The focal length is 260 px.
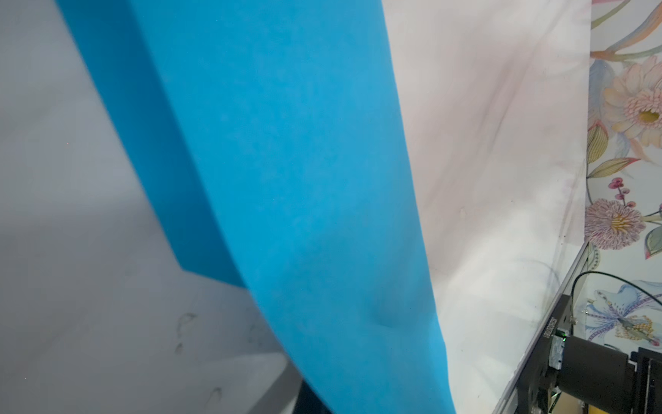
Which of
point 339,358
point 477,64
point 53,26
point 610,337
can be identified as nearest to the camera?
point 53,26

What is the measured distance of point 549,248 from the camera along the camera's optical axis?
12.40 inches

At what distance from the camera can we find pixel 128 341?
60mm

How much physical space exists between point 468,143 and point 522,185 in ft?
0.39

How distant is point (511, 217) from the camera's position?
224mm

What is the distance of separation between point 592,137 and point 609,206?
0.404 feet

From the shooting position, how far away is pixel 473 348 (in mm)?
188

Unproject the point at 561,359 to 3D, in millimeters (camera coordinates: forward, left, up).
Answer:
(296, -265, -163)

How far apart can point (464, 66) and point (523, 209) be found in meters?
0.16

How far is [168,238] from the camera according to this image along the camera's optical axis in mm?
64

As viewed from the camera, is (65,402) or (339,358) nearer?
(65,402)

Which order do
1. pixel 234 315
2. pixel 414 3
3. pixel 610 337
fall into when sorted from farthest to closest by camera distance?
1. pixel 610 337
2. pixel 414 3
3. pixel 234 315

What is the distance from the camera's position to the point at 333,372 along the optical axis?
7.4 cm

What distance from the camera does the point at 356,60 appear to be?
0.282 ft

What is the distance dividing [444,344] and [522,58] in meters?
0.23

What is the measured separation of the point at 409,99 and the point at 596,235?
2.039 ft

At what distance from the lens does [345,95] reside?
82 mm

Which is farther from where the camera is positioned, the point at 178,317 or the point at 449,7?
the point at 449,7

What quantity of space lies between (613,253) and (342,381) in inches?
26.79

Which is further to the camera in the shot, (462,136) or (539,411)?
(539,411)

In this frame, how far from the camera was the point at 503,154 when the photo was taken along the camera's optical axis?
205 mm

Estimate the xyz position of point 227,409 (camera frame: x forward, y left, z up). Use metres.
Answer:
(0.077, 0.032, -0.058)

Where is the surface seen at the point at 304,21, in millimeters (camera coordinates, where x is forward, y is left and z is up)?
(69, 7, 47)
